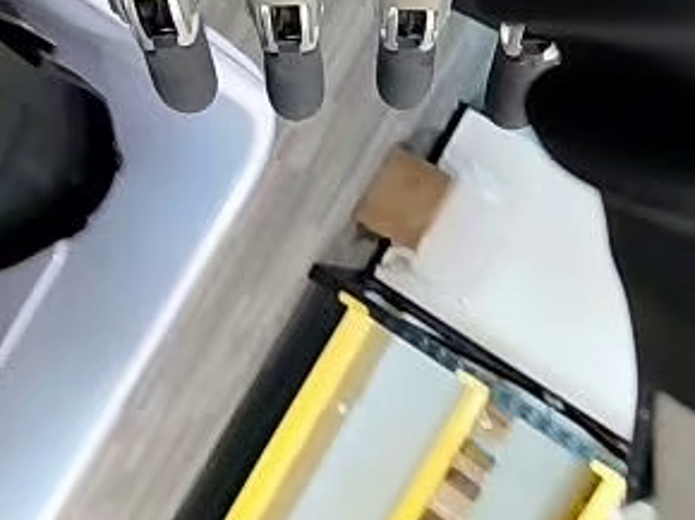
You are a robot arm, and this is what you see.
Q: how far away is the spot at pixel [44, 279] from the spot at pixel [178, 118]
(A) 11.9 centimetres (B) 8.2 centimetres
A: A
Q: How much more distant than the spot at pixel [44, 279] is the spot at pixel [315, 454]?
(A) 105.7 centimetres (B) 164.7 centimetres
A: A
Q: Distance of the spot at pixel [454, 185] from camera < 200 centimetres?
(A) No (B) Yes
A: B
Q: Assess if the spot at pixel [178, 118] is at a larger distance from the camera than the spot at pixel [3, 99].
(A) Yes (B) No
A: A
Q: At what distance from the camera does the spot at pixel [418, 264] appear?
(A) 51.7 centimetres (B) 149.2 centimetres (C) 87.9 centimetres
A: B
